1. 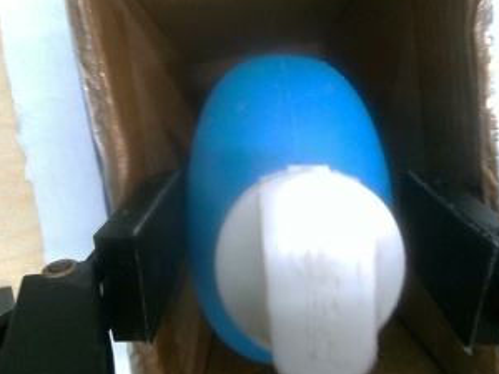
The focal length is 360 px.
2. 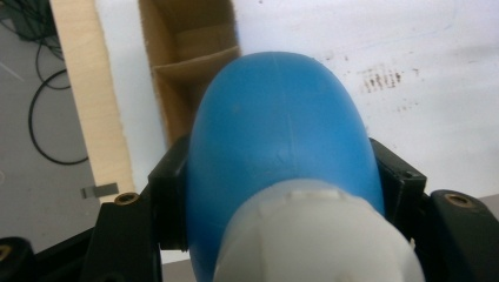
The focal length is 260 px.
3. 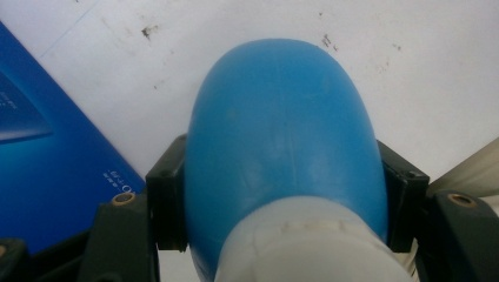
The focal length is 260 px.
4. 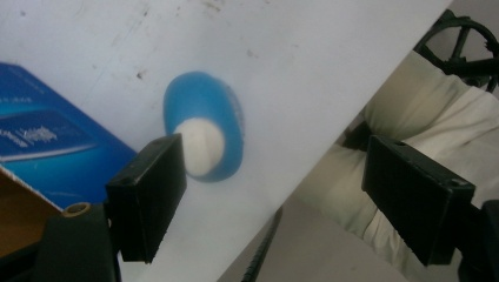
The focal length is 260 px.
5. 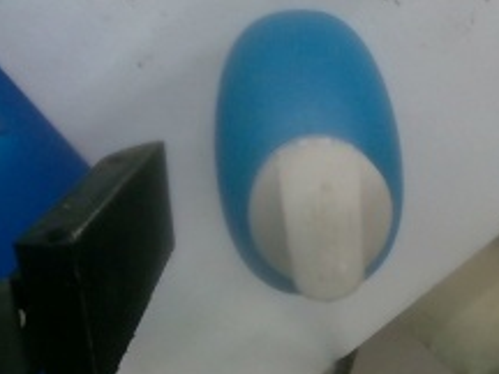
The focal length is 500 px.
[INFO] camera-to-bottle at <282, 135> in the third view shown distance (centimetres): 7.2
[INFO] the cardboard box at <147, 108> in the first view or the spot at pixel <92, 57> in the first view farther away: cardboard box at <147, 108> in the first view
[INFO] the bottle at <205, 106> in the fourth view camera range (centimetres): 16.9
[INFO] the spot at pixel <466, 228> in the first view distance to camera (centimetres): 7.0
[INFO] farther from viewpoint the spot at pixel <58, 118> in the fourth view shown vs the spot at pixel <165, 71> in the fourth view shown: spot at pixel <165, 71> in the fourth view shown
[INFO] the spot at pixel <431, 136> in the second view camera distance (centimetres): 44.3
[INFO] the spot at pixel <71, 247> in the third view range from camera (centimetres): 6.7
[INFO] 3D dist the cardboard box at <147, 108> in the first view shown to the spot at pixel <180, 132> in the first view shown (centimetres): 4.8
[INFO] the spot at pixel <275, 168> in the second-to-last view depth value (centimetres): 35.3
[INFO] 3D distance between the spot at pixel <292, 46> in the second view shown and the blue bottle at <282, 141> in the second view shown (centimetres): 40.3
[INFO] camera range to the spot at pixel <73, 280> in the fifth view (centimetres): 7.4
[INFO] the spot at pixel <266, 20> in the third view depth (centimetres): 20.2
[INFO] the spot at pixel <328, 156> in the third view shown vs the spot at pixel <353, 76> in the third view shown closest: spot at pixel <328, 156> in the third view shown
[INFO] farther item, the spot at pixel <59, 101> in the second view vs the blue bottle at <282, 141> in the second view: spot at pixel <59, 101> in the second view
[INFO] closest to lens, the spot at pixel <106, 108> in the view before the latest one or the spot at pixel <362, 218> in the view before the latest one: spot at pixel <106, 108> in the view before the latest one
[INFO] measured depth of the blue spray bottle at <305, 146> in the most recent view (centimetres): 11.3
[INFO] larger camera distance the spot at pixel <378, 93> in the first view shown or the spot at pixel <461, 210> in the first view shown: spot at pixel <378, 93> in the first view shown
